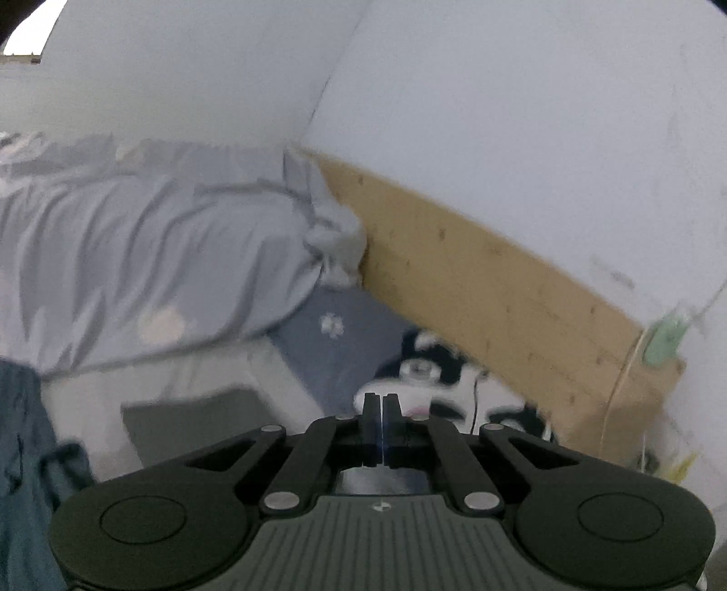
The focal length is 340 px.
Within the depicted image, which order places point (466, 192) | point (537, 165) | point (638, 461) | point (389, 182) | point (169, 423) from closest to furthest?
1. point (169, 423)
2. point (638, 461)
3. point (537, 165)
4. point (466, 192)
5. point (389, 182)

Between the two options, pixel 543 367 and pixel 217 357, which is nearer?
pixel 217 357

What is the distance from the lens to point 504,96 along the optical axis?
71.9 cm

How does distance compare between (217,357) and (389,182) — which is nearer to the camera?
(217,357)

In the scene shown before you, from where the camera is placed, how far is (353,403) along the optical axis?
578 mm

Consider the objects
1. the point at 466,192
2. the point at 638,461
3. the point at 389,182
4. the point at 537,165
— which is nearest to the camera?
the point at 638,461

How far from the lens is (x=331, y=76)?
3.702 feet

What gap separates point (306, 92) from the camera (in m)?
1.110

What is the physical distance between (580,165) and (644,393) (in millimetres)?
522

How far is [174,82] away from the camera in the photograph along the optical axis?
751mm

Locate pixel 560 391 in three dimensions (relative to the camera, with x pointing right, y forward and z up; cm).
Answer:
(39.6, 66.1, -15.8)

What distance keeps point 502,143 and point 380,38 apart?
28.59 inches

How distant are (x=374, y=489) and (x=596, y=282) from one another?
0.602 m

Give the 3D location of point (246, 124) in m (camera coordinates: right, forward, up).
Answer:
(-0.494, 1.028, 0.713)

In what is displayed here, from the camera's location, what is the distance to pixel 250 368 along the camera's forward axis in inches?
24.35

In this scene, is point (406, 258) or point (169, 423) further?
point (406, 258)

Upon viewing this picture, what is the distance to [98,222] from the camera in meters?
0.505

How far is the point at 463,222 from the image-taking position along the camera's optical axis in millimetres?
793

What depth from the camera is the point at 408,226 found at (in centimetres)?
89.3

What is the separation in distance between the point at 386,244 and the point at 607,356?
2.101ft

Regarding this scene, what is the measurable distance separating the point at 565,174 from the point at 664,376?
49.9 cm

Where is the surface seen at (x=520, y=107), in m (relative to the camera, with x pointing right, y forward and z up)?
(0.359, 0.696, 0.545)

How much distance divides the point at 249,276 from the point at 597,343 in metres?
0.752
